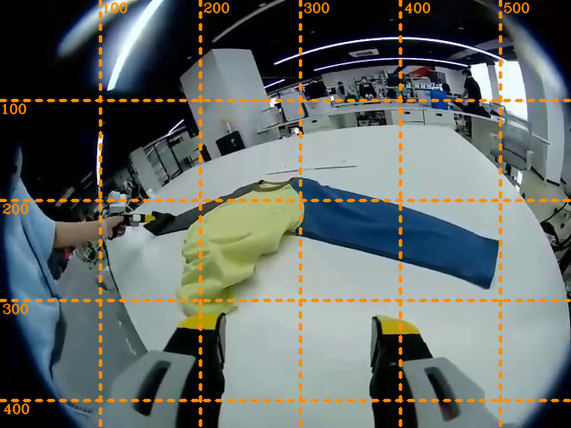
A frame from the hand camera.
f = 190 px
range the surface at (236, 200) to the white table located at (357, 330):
17.0 inches
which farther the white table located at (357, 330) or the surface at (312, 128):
the surface at (312, 128)
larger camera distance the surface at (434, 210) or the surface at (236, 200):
the surface at (236, 200)
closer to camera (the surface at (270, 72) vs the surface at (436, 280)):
the surface at (436, 280)
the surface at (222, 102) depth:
90.2 inches
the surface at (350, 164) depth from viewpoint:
18.5 inches
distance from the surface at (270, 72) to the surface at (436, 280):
242.5 inches
